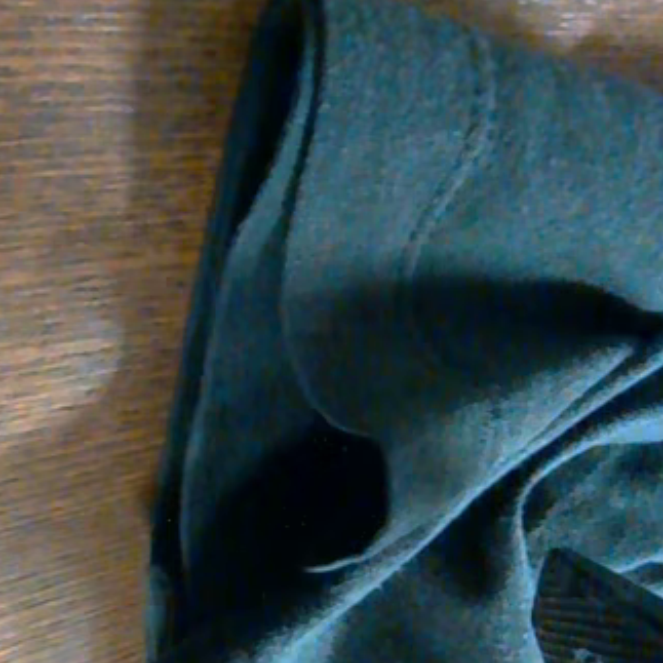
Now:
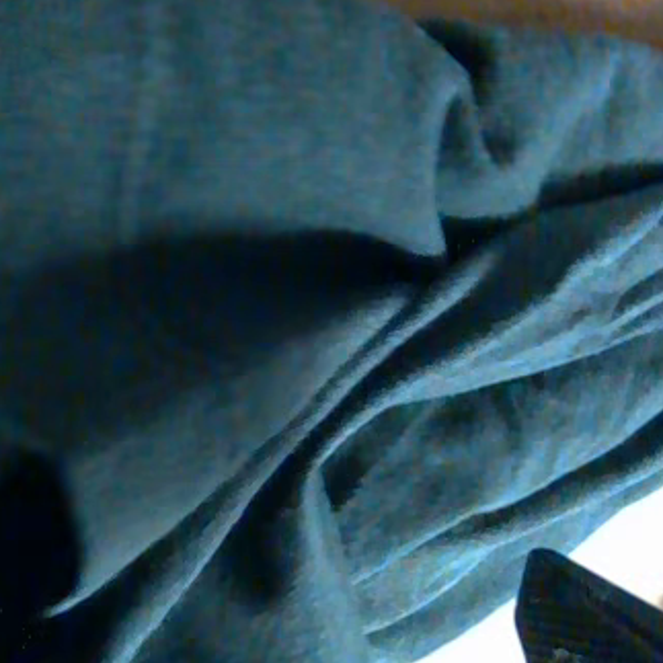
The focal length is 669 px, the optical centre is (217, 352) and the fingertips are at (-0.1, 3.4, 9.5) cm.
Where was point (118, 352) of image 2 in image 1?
[399, 365]
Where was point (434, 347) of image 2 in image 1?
[648, 395]
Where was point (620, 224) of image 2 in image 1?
out of view
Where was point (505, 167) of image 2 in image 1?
out of view
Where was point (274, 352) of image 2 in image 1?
[529, 380]
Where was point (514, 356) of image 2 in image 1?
out of view
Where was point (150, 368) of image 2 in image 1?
[428, 381]
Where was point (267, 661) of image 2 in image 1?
[472, 653]
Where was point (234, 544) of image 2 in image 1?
[447, 542]
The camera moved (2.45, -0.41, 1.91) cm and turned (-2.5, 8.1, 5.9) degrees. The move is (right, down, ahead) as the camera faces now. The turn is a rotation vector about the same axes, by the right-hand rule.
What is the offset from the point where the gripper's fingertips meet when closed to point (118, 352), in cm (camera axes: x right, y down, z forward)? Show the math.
Match in image 1: (399, 365)
Lens distortion: small
Without the rotation = (399, 365) rotated by (2.5, -8.1, -5.9) degrees = (300, 322)
Shift in x = 300 - 118 = 182 px
Pixels from centre = 300 - 217 = 83 px
Depth = (focal length * move right - pixels from centre * move ahead) / shift = (669 * 2.45 - 83 * 1.91) / 182 = (1639.05 - 158.53) / 182 = 1480.52 / 182 = 8.1 cm
Right of the camera = (x - centre x) * depth / focal length = (118 - 217) * 8.1 / 669 = -1.2 cm
Down from the camera = (y - centre y) * depth / focal length = (352 - 352) * 8.1 / 669 = 0.0 cm
From the fingertips = (right, down, depth) - fingertips = (-1.2, 0.0, 8.1) - (-0.1, 3.4, 9.5) = (-1.1, -3.4, -1.4) cm
Is that point where the fingertips would close? no
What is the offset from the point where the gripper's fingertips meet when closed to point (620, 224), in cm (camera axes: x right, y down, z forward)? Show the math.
Match in image 1: out of view, so can't triangulate
Depth ≈ 12.2 cm
Right of the camera = (x - centre x) * depth / focal length = (620 - 217) * 12.2 / 669 = 7.3 cm
Down from the camera = (y - centre y) * depth / focal length = (224 - 352) * 12.2 / 669 = -2.3 cm
From the fingertips = (right, down, depth) - fingertips = (7.3, -2.3, 12.2) - (-0.1, 3.4, 9.5) = (7.4, -5.7, 2.7) cm
Is that point where the fingertips would close? no
